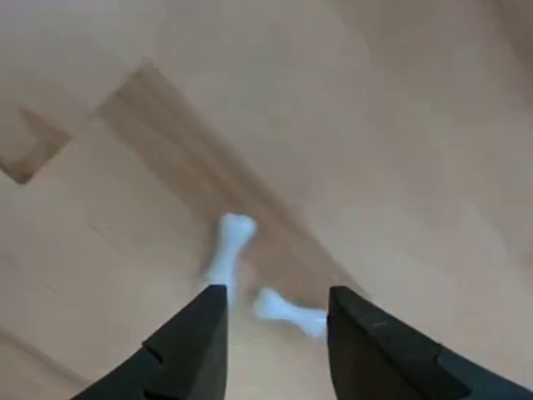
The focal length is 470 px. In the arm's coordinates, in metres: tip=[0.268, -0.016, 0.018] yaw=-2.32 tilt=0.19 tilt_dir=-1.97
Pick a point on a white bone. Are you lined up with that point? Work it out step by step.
White bone: at (272, 308)
Going straight down, the gripper lands at: (260, 268)
Offset right in the picture ≈ 0.004 m
Offset up in the picture ≈ -0.013 m
Picture right, in the arm's axes = (cos(yaw), sin(yaw)) = (cos(-2.32), sin(-2.32)) = (-0.681, -0.732)
Picture up, in the arm's axes = (-sin(yaw), cos(yaw)) = (0.732, -0.681)
Move = offset right × picture right + offset up × picture up = 0.004 × (-0.681, -0.732) + (-0.013) × (0.732, -0.681) = (-0.012, 0.006) m
Target = tip + move = (0.268, -0.016) + (-0.012, 0.006) = (0.256, -0.010) m
Length of the move = √((-0.012)² + 0.006²) = 0.013 m
Lined up (within 0.02 m)? 0.013 < 0.02, so yes
